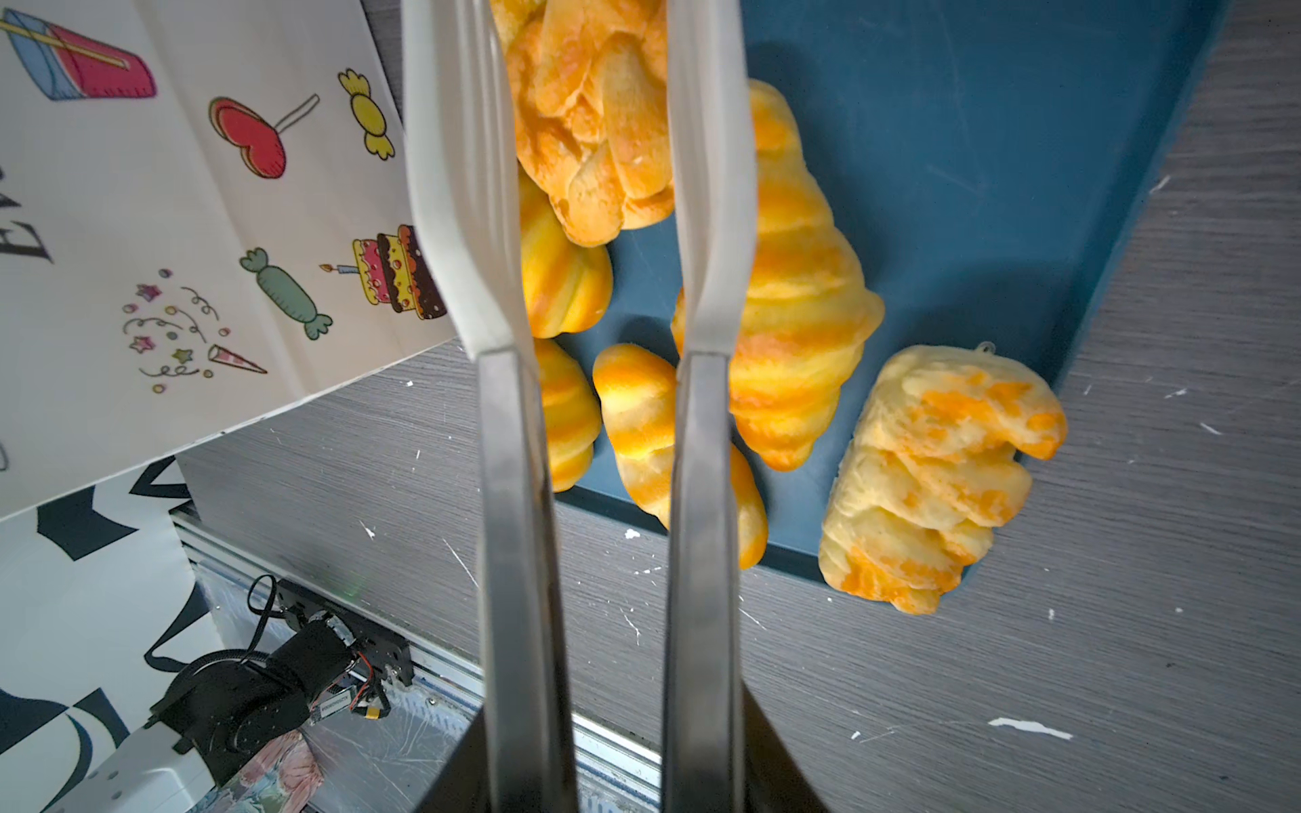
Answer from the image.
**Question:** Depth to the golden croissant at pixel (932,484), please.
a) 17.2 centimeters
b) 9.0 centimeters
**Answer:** a

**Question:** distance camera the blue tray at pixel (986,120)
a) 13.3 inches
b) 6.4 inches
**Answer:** b

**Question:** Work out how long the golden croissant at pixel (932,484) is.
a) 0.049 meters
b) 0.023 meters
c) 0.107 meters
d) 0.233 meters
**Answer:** c

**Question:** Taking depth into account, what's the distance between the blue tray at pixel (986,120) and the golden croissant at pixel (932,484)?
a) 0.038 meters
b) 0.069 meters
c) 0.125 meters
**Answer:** c

